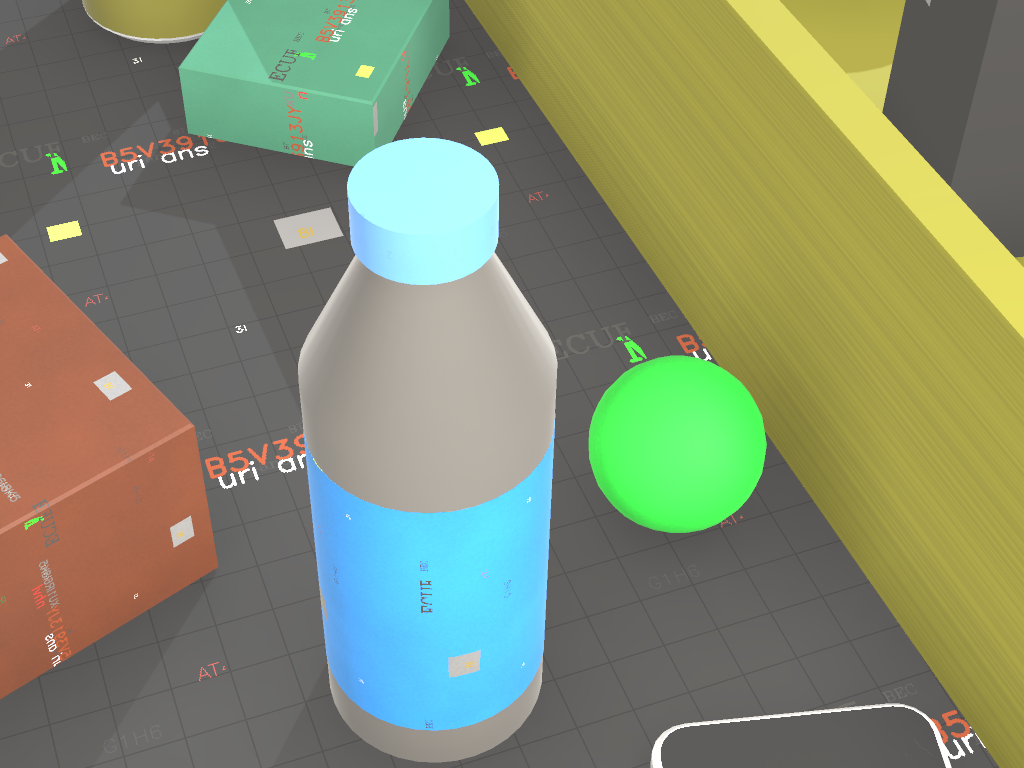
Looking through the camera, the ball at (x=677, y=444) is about 46.3 cm away.
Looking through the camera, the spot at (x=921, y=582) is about 45.9 cm away.
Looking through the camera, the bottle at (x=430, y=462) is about 36.2 cm away.
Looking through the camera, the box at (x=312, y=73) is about 59.7 cm away.
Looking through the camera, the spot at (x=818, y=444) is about 49.4 cm away.
